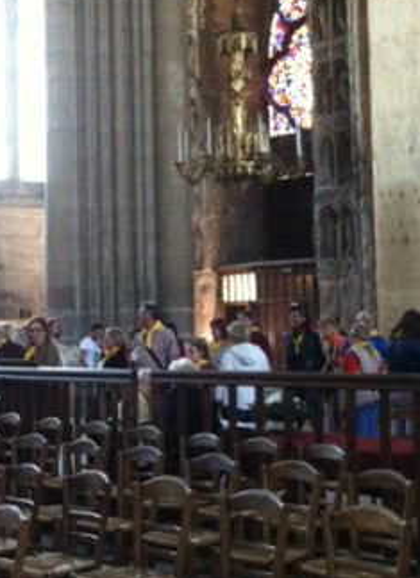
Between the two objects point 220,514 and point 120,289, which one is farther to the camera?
point 120,289

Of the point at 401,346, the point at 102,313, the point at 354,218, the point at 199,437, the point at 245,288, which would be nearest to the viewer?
the point at 199,437

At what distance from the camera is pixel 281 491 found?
5.88m

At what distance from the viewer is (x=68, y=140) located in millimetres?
15518

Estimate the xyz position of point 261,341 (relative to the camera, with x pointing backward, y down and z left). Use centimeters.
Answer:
(-1333, 61, -60)

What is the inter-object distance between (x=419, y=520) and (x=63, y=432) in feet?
9.84

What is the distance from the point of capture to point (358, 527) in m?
4.60

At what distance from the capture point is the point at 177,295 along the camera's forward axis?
15.5 meters

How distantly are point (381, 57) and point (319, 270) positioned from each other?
9.46 meters

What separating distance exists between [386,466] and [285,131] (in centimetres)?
2501

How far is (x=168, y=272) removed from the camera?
15.3 metres

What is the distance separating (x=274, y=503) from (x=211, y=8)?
26.4 meters

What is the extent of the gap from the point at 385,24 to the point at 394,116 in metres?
1.37

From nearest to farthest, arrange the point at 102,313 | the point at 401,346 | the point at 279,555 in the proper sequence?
1. the point at 279,555
2. the point at 401,346
3. the point at 102,313

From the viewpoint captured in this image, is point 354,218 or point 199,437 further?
point 354,218

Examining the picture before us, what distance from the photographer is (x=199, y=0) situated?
29447mm

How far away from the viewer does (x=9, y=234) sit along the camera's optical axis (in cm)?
2548

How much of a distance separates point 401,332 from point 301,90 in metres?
21.9

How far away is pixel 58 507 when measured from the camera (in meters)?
6.69

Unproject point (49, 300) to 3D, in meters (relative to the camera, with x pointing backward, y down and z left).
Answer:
(-15.56, 0.16, 2.19)

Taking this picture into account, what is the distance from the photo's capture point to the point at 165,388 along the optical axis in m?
8.04

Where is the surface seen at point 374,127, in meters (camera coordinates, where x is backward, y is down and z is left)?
(-16.47, -2.33, -2.37)

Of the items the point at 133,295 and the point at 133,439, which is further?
the point at 133,295
